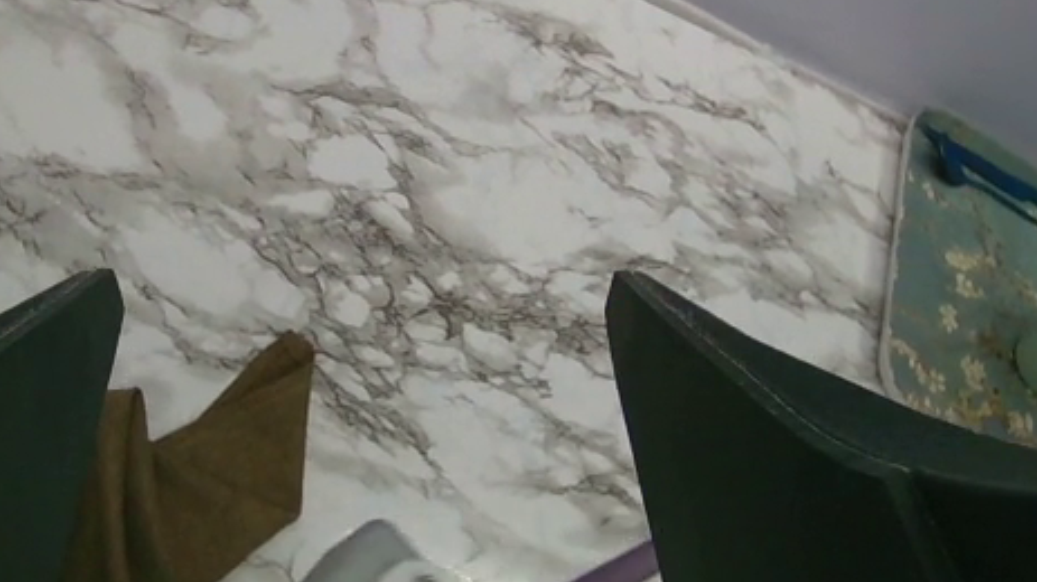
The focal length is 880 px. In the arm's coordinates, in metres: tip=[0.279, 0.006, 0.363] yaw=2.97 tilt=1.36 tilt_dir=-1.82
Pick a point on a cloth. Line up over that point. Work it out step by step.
Cloth: pixel (175, 509)
Going straight down, the gripper lands at: (159, 513)
Offset right in the picture: about 0.009 m
Offset up in the picture: about 0.004 m
Picture right, in the arm's axes = (cos(yaw), sin(yaw)) = (cos(2.97), sin(2.97)) = (-0.985, 0.171)
Picture up, in the arm's axes = (-sin(yaw), cos(yaw)) = (-0.171, -0.985)
Move = offset right * picture right + offset up * picture up = 0.009 * (-0.985, 0.171) + 0.004 * (-0.171, -0.985) = (-0.010, -0.002) m
New position = tip + move = (0.279, 0.006) + (-0.010, -0.002) = (0.269, 0.004) m
Distance to move = sqrt((-0.010)^2 + (-0.002)^2) = 0.010 m
Lined up before the move (within 0.02 m)? 0.010 < 0.02, so yes
